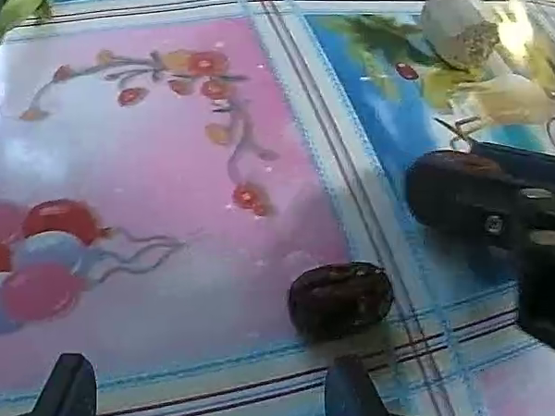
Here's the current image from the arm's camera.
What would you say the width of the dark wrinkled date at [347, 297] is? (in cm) approx. 1.6 cm
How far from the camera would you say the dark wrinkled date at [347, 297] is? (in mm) approx. 124 mm
